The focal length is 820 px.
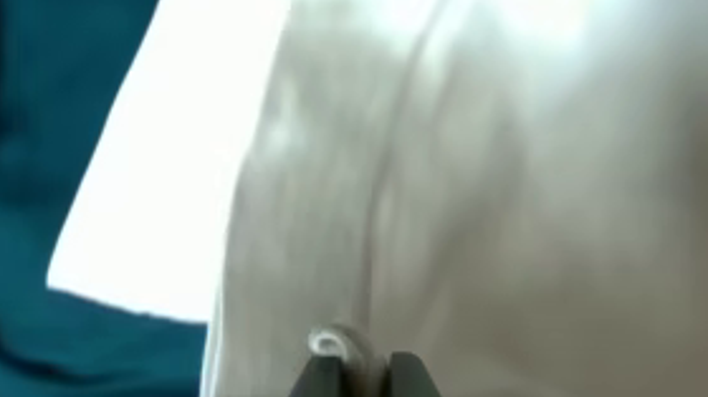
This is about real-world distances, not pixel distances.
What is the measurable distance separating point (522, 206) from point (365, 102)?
0.148 feet

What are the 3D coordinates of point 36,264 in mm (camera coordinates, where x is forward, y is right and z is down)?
(229, -87, 17)

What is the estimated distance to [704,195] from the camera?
0.194 meters

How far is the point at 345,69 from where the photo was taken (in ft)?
0.591

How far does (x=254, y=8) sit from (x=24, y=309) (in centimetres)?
11.7

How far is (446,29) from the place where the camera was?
175 millimetres

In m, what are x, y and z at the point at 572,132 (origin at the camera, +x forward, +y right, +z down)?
(0.186, 0.050, -0.015)

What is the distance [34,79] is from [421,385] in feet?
0.492

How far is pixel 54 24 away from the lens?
0.625ft

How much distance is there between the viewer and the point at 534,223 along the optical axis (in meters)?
0.196

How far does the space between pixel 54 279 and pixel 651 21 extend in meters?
0.169

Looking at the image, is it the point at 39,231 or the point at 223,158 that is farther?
the point at 39,231

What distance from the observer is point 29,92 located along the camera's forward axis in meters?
0.202

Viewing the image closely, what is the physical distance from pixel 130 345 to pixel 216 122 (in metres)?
0.079

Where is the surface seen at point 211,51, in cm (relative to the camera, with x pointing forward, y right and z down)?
(19.0, -3.3, -3.4)

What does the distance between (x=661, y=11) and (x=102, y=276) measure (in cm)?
15.8

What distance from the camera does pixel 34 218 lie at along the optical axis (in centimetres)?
22.1

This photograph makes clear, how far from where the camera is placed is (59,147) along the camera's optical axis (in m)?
0.210

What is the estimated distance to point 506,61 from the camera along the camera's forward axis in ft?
0.586
